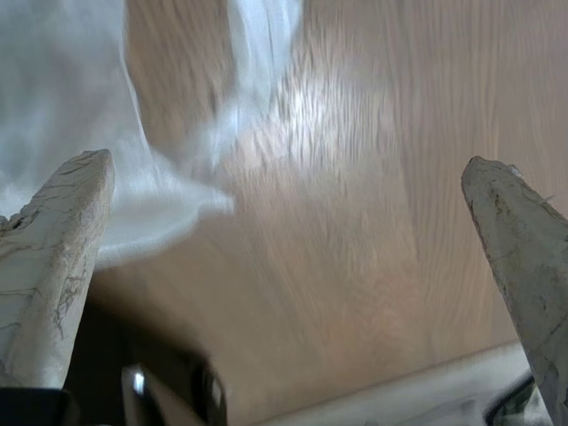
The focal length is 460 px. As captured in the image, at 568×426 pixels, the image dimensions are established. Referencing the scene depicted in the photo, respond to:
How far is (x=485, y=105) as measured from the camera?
0.577 m

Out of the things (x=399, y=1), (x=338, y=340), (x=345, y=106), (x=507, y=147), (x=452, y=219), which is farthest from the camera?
(x=338, y=340)

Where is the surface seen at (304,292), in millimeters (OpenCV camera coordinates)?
(30, 126, 742)

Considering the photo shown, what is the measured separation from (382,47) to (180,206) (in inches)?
12.02

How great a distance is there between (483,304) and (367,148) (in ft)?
1.371

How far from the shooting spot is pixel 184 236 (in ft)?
2.029

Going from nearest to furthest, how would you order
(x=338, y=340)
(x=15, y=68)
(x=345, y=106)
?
1. (x=15, y=68)
2. (x=345, y=106)
3. (x=338, y=340)

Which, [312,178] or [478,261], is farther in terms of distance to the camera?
[478,261]

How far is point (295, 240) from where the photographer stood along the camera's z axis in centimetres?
66.6

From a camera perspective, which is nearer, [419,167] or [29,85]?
[29,85]

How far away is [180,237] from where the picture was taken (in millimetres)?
619

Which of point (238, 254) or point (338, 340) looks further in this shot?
point (338, 340)

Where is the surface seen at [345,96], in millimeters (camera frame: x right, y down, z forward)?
(70, -135, 539)

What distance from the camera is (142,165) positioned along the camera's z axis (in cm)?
53.1

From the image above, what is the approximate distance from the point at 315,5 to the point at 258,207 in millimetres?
263

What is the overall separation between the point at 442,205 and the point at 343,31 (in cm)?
30.7

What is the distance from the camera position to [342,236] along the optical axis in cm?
67.7

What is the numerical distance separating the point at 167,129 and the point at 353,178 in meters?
0.249

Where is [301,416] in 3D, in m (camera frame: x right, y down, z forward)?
(0.033, 0.420, 0.970)

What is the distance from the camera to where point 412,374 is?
0.958 meters

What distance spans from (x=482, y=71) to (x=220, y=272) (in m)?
0.434

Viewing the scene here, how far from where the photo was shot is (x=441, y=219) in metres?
0.692

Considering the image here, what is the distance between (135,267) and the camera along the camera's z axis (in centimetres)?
62.8
